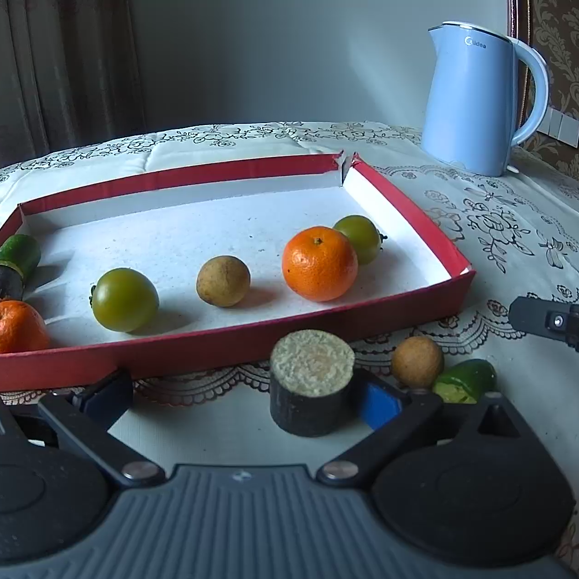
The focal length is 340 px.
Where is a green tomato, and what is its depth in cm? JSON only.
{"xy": [125, 300], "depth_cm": 16.6}
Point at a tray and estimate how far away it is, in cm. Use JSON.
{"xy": [160, 224], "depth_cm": 27.1}
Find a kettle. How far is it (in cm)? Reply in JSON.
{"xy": [470, 133], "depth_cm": 37.1}
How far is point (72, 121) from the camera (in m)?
0.796
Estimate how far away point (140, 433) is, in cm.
13.9
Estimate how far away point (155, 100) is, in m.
1.092
